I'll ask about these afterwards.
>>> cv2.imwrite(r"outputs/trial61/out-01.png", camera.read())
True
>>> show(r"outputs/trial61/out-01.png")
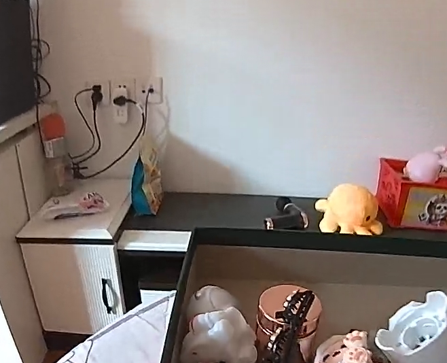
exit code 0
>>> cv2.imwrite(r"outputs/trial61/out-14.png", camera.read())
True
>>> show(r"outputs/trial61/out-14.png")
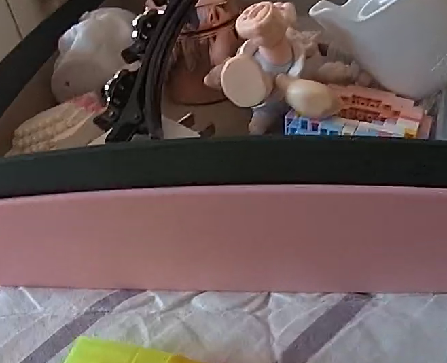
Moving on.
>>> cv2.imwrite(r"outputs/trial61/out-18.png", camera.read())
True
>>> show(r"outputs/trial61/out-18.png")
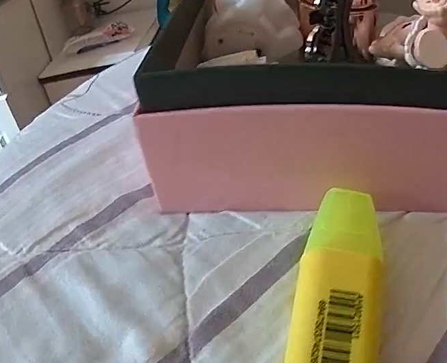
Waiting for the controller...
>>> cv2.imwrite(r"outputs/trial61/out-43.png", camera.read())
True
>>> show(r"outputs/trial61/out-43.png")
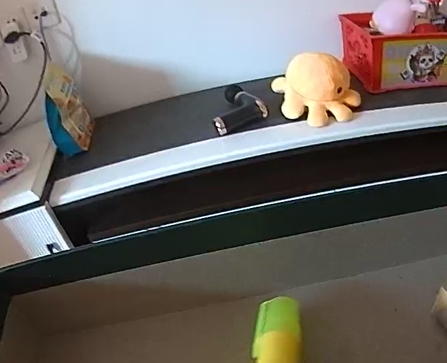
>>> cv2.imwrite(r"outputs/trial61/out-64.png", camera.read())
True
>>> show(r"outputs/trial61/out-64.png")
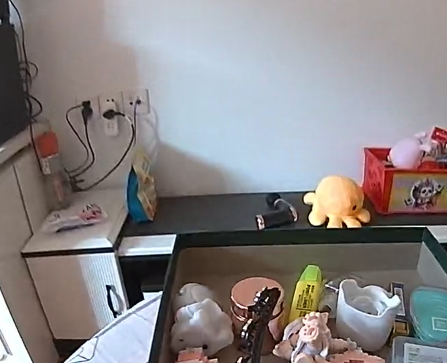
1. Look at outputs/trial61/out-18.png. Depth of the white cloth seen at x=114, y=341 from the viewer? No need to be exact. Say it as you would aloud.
Twelve centimetres
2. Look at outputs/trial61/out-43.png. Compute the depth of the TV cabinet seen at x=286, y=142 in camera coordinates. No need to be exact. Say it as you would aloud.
Eighty-eight centimetres
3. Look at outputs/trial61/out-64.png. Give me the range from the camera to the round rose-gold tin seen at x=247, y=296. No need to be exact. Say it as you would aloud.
Thirty-three centimetres
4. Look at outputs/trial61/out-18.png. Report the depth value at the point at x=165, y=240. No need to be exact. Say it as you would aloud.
Fifteen centimetres
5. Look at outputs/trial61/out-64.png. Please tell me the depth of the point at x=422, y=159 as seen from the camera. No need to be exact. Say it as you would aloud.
One hundred twenty-eight centimetres
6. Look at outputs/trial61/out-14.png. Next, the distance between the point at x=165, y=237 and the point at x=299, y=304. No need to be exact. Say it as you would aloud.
Five centimetres
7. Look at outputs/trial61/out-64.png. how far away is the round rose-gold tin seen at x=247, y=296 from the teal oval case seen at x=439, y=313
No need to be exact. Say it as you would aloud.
Eighteen centimetres
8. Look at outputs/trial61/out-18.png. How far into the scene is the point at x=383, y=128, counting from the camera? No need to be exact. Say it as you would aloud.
Thirteen centimetres
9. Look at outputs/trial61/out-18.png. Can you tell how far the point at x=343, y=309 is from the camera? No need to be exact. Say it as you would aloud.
Eleven centimetres
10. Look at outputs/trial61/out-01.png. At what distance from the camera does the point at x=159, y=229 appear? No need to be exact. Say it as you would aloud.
One hundred eighteen centimetres
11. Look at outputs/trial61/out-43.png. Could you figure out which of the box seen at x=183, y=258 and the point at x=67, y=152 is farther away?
The point at x=67, y=152
